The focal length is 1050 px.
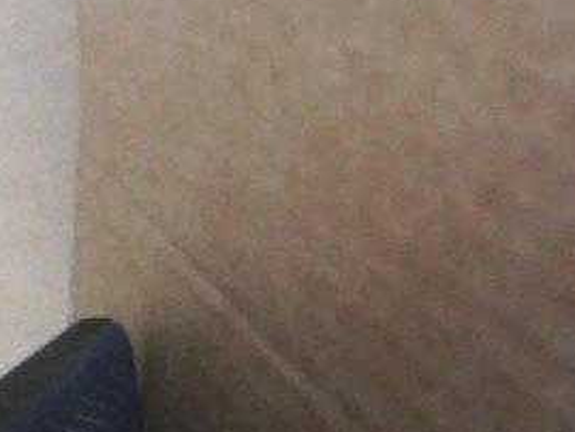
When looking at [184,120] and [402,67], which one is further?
[184,120]

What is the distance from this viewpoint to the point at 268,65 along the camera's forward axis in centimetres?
10.5

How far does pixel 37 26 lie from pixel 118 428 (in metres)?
0.072

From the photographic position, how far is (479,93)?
0.081 meters

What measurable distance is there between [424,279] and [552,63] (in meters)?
0.023

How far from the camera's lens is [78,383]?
0.356ft

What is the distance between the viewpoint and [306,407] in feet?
0.348

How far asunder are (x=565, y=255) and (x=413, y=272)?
17mm

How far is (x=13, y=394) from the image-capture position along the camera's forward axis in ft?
0.343

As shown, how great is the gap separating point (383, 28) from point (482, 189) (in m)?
0.017

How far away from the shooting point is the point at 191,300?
0.408ft

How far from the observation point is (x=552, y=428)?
80 millimetres

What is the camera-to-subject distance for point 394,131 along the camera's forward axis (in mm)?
90

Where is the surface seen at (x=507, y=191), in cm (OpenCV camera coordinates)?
(1.7, -0.2, 8.0)

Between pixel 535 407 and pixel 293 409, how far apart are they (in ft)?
0.108

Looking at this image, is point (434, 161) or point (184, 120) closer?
point (434, 161)

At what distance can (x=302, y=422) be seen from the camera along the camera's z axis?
0.107 meters

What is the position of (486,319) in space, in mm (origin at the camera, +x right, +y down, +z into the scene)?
(16, 8, 84)

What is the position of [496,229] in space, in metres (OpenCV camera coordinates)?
(0.016, 0.001, 0.081)
